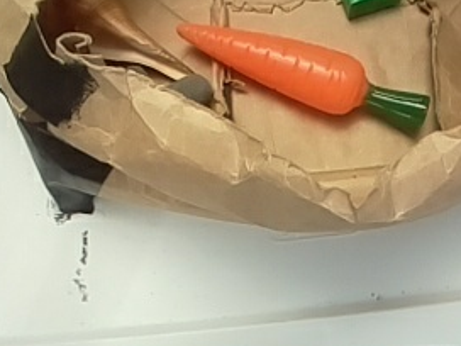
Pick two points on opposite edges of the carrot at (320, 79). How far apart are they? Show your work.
Real size ≈ 13.1 cm
Edge pixels: (178, 31), (425, 114)
Apparent size = √((425 − 178)² + (114 − 31)²) = 261 px
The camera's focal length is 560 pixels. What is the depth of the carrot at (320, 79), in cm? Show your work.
Depth = focal length × real size / apparent size = 560 × 13.1 / 261 = 28.1 cm
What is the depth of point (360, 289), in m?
0.290
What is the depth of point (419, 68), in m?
0.290
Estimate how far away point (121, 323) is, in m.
0.292
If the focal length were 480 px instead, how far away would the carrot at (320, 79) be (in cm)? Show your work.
Depth = focal length × real size / apparent size = 480 × 13.1 / 261 = 24.1 cm
